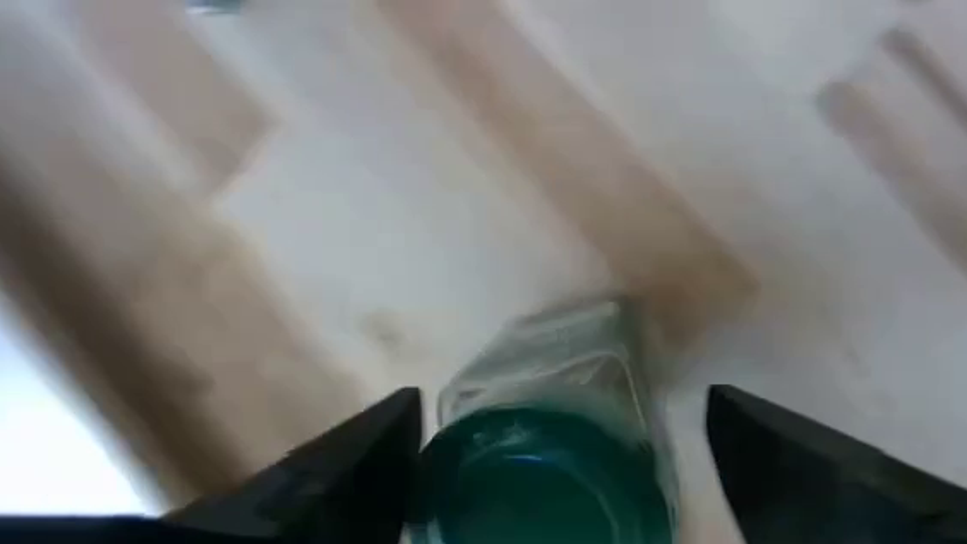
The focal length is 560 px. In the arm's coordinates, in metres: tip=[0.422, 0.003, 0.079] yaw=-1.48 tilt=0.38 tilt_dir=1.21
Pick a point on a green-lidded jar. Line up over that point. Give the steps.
Green-lidded jar: pixel (542, 507)
Spot straight below the gripper: (569, 410)
Offset right in the image ≈ 0.002 m
Offset up in the image ≈ -0.006 m
Image right, in the arm's axes = (cos(yaw), sin(yaw)) = (cos(-1.48), sin(-1.48)) = (0.091, -0.996)
Image up, in the arm's axes = (-sin(yaw), cos(yaw)) = (0.996, 0.091)
Move = offset right × image right + offset up × image up = 0.002 × (0.091, -0.996) + (-0.006) × (0.996, 0.091) = (-0.006, -0.003) m
Target = tip + move = (0.422, 0.003) + (-0.006, -0.003) = (0.416, 0.000) m
Distance to move = √((-0.006)² + (-0.003)²) = 0.007 m
Already lined up (within 0.02 m)? 0.007 < 0.02, so yes
